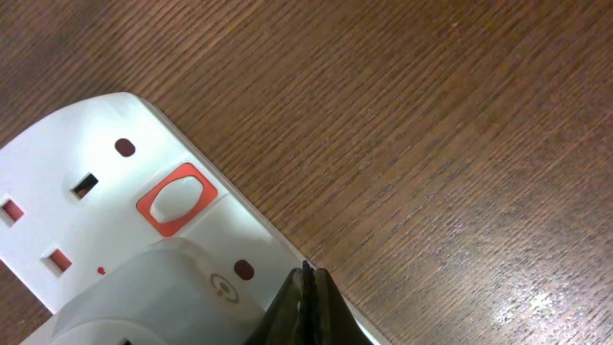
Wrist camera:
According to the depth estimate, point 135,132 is 11.0 centimetres from the camera.
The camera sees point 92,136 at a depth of 10.6 centimetres.
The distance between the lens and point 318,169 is 12.6 centimetres.
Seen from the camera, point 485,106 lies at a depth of 12.7 centimetres.
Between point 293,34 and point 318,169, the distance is 5.8 centimetres.
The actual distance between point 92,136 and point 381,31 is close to 11.8 centimetres.
